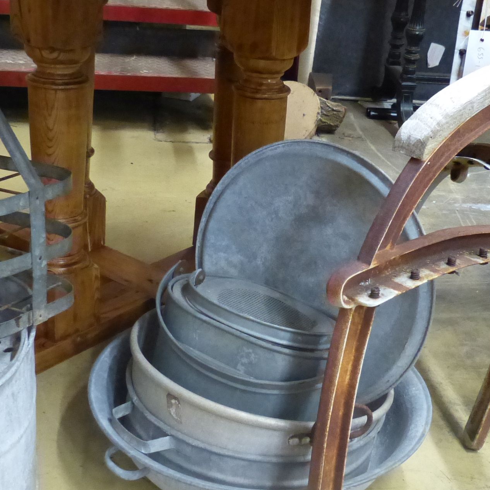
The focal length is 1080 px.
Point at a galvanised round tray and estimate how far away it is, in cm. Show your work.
Pixel: (311, 242)
Edges: (237, 163), (418, 353)
Span in the image = √((418 − 237)² + (353 − 163)²) = 262 px
Real span ≈ 43.0 cm
Depth = focal length × real span ÷ span in the image = 1080 × 43.0 ÷ 262 = 177.3 cm
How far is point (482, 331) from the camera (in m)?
2.33
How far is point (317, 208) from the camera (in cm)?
174.5
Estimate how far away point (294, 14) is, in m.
1.98
